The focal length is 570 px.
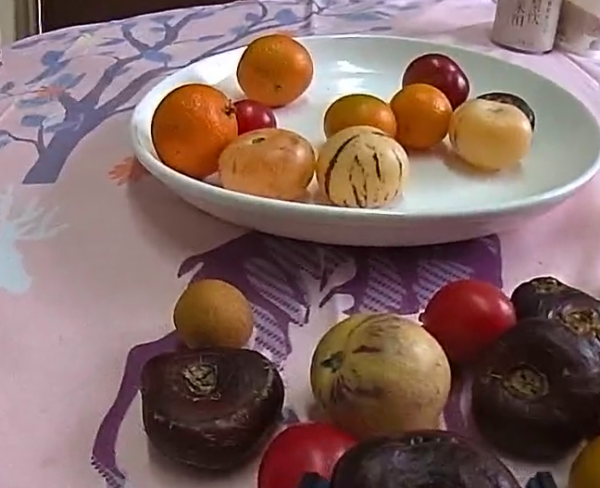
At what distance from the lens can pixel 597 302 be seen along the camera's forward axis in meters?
0.184

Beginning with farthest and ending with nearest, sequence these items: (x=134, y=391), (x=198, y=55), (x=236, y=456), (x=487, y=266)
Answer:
(x=198, y=55)
(x=487, y=266)
(x=134, y=391)
(x=236, y=456)

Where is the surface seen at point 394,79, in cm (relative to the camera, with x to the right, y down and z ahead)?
(6.3, -11.9, 39.3)

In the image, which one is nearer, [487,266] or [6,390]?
[6,390]

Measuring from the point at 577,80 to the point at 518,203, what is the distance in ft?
1.061

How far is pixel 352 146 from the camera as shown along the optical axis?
0.243 m

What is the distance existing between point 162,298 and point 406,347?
0.114m

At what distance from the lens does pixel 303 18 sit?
583 mm

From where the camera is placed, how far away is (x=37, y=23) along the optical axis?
3.510ft

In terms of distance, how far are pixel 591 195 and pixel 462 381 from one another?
163mm

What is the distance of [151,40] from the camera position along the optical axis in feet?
1.814

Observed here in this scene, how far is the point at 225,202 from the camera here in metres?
0.218

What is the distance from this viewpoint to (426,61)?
1.079ft

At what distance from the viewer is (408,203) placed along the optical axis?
262 mm

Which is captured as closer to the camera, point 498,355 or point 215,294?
point 498,355

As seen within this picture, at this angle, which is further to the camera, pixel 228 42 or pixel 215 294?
pixel 228 42

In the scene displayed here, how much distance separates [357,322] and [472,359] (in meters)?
0.044

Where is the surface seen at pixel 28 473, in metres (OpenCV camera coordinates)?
(-0.091, 0.067, 0.158)

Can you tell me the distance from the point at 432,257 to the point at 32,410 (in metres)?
0.171

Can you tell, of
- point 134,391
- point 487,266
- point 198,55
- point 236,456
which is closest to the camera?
point 236,456

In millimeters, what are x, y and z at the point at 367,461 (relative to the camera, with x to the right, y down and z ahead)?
(12, 42, 104)

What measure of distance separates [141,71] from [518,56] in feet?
1.147

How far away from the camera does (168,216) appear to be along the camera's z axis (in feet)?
0.902
